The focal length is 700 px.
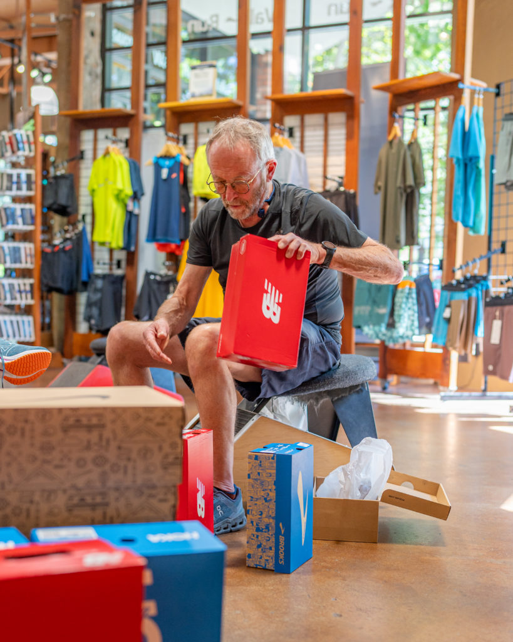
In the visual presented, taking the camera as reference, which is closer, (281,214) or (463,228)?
(281,214)

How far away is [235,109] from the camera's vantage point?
630 cm

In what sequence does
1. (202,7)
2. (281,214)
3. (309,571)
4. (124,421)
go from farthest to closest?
1. (202,7)
2. (281,214)
3. (309,571)
4. (124,421)

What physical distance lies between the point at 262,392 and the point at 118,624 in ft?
4.16

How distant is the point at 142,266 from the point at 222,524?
17.1ft

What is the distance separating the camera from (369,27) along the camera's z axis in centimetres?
662

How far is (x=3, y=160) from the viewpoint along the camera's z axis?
643 centimetres

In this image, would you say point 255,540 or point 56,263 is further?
point 56,263

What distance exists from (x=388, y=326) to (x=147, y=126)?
3.34m

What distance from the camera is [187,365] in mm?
2201

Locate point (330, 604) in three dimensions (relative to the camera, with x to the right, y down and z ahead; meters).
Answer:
(0.15, 0.58, 1.42)

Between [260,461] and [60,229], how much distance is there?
6182 millimetres

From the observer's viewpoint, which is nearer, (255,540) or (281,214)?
(255,540)

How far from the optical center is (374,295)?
5742 mm

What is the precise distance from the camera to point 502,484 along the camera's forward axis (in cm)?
255

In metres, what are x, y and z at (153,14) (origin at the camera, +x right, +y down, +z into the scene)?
(-1.06, -3.16, 7.16)

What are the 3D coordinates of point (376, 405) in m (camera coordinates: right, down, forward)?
(0.83, 0.58, 4.80)

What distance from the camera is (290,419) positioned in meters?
2.38

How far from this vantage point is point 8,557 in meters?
0.85

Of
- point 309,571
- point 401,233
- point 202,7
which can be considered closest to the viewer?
point 309,571

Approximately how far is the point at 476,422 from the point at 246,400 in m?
2.21

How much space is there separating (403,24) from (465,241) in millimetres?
2054

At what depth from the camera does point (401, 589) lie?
60.1 inches
